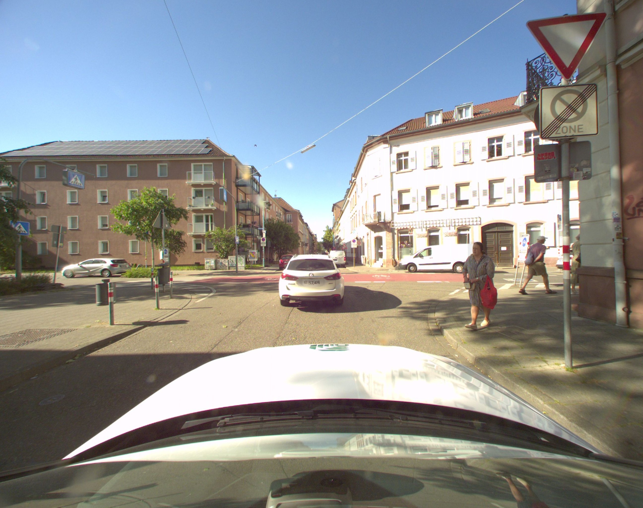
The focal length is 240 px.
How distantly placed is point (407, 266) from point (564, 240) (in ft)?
49.2

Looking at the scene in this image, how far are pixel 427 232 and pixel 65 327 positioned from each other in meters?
22.1

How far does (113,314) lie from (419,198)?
21776 millimetres

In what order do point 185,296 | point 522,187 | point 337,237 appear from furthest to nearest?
point 337,237, point 522,187, point 185,296

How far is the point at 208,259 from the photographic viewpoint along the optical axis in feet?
74.9

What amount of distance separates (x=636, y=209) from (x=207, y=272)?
2246 centimetres

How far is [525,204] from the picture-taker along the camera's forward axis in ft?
61.5

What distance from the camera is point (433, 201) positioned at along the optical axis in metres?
21.4

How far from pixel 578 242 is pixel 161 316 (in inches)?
356

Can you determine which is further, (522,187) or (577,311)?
(522,187)

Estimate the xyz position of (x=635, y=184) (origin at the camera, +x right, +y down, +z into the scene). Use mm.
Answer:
(4845, -1045, 3769)

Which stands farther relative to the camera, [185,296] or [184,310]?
[185,296]

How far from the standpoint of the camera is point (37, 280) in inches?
424

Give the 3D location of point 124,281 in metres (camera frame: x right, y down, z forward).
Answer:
(-11.93, 1.70, 14.23)

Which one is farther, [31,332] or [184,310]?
[184,310]

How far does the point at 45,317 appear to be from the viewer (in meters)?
5.57

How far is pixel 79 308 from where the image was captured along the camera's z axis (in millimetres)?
6476

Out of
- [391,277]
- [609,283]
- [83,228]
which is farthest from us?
[83,228]

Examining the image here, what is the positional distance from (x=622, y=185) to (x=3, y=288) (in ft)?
61.2

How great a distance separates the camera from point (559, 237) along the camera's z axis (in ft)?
9.30

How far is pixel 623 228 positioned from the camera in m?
3.90

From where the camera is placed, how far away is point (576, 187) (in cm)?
453

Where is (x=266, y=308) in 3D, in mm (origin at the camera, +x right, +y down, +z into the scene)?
(-1616, 1495, 6540)
